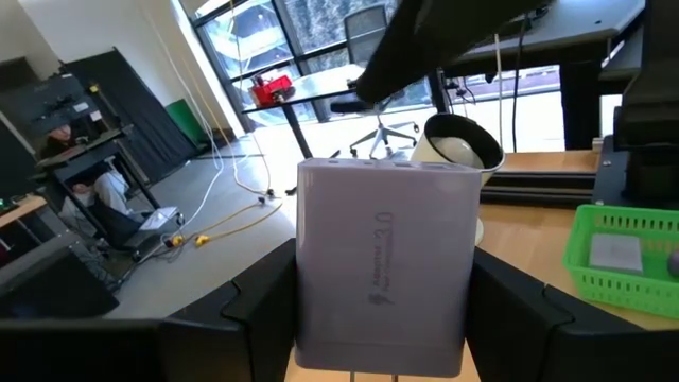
[request] Estimate the straight-line distance from the gripper tips to the green tray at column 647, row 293.
(A) 35.8 centimetres
(B) 25.2 centimetres
[reply] (A) 35.8 centimetres
